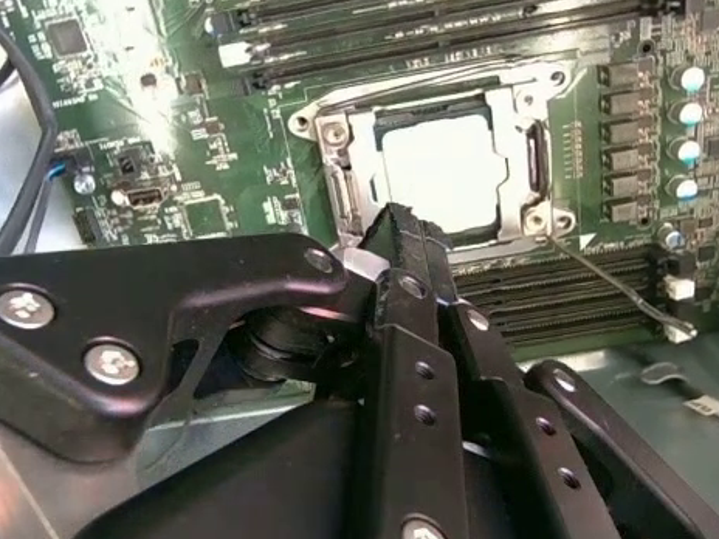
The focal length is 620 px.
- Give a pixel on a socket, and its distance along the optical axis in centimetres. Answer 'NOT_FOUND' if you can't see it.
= column 532, row 163, 23cm
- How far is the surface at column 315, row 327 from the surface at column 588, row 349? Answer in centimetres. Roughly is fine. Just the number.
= 19
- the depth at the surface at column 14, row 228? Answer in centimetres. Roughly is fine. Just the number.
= 20
